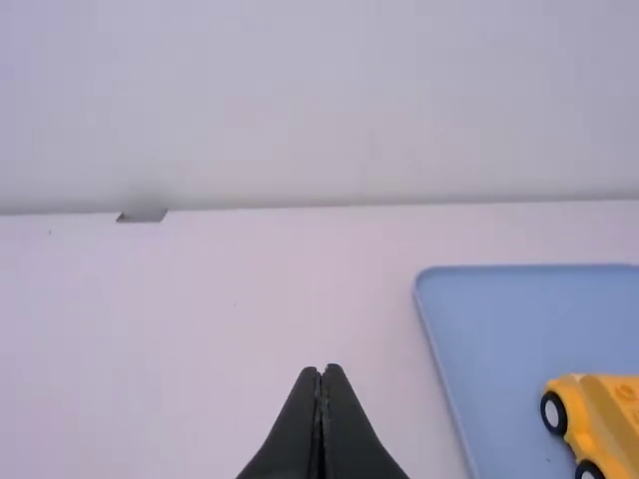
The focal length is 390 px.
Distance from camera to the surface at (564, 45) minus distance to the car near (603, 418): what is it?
9.9 inches
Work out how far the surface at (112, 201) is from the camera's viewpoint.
23.1 inches
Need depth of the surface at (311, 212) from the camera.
22.1 inches
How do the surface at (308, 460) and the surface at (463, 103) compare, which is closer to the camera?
The surface at (308, 460)
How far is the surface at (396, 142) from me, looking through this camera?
21.7 inches
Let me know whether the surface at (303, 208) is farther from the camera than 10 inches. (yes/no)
Yes
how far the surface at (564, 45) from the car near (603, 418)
18.1 inches
